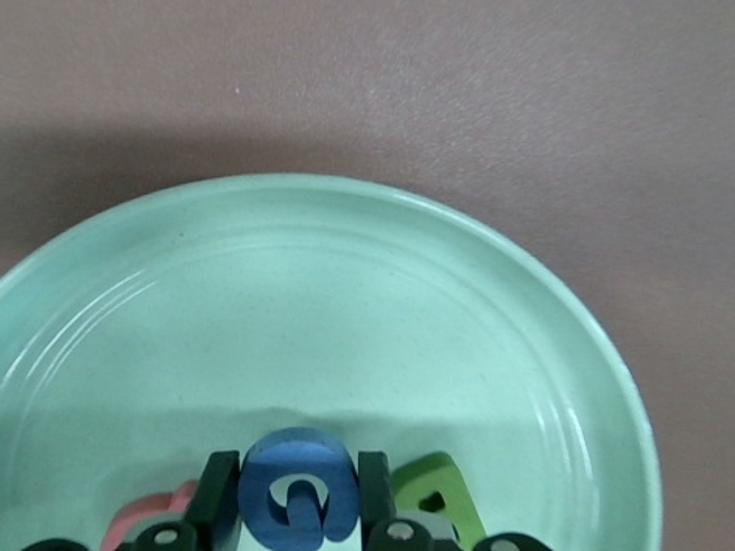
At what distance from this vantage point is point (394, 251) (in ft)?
0.517

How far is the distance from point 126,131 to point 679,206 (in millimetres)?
152

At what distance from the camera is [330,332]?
0.164 m

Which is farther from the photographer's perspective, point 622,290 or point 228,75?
point 622,290

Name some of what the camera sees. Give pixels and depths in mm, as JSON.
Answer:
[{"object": "pale green plate", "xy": [69, 358], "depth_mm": 157}]

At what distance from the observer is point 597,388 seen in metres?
0.159

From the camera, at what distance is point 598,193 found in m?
0.169

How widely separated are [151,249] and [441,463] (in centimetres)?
9.8

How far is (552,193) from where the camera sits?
167 millimetres

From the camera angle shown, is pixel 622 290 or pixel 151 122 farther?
pixel 622 290

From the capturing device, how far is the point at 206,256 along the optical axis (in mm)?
154

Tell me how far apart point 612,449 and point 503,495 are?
34mm

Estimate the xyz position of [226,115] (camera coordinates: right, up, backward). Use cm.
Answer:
(-3.7, 4.1, -15.4)

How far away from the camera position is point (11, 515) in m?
0.160

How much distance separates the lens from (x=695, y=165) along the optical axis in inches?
6.70

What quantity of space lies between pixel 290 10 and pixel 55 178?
0.075 meters

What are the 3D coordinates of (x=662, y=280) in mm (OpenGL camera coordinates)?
(84, -1, -176)
